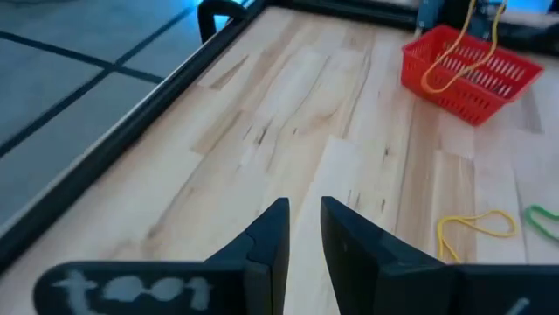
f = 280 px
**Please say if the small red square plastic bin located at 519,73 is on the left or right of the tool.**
right

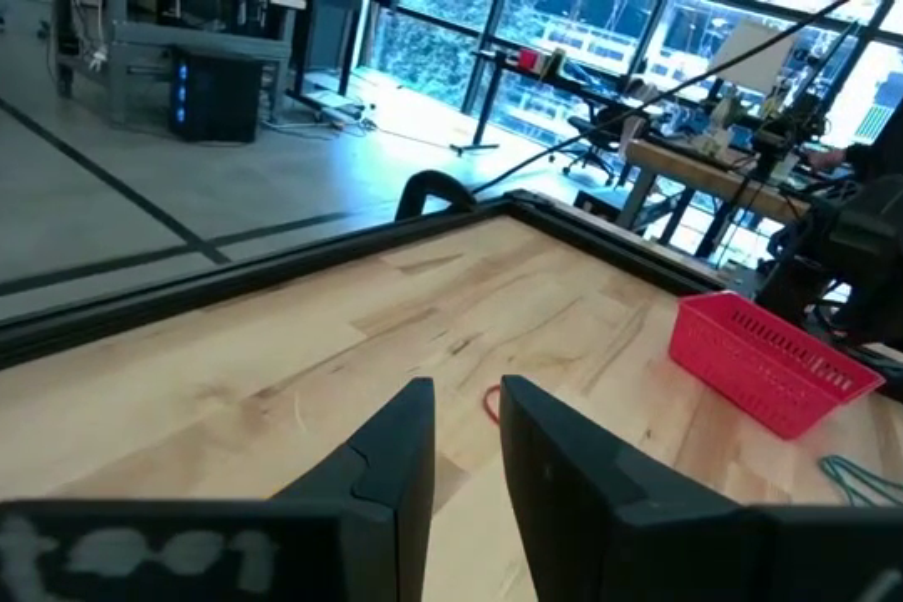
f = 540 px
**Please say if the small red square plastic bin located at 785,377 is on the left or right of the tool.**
right

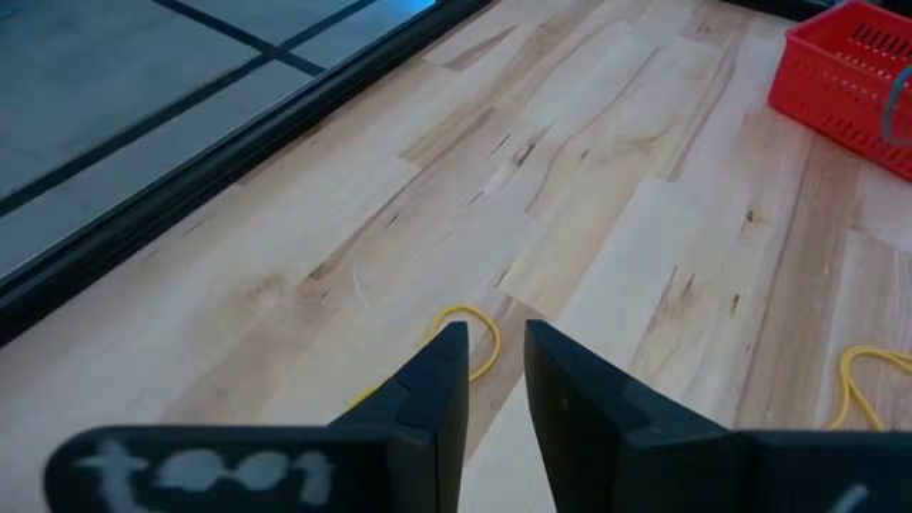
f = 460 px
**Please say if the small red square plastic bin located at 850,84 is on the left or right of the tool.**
right

